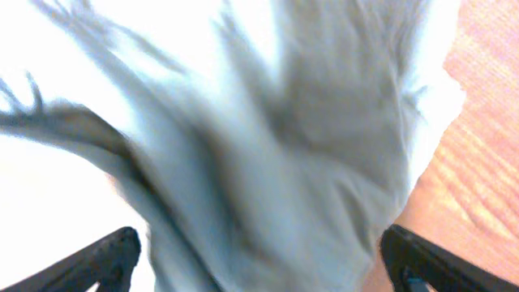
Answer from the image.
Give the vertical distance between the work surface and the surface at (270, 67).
Its height is 0 cm.

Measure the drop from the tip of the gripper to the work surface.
The tips are 14 cm up.

